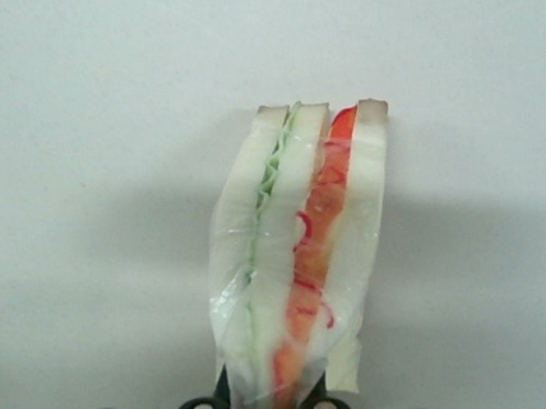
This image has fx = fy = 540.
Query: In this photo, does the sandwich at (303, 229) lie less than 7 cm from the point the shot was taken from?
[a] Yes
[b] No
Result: [b]
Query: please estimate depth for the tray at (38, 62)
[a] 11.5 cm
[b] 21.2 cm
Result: [b]
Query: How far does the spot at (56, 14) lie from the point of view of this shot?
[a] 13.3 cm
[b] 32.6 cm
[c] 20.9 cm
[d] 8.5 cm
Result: [c]
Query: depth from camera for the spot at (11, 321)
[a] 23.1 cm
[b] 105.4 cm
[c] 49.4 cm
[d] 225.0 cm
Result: [a]
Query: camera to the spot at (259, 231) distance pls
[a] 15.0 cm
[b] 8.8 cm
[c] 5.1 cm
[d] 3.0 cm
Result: [a]
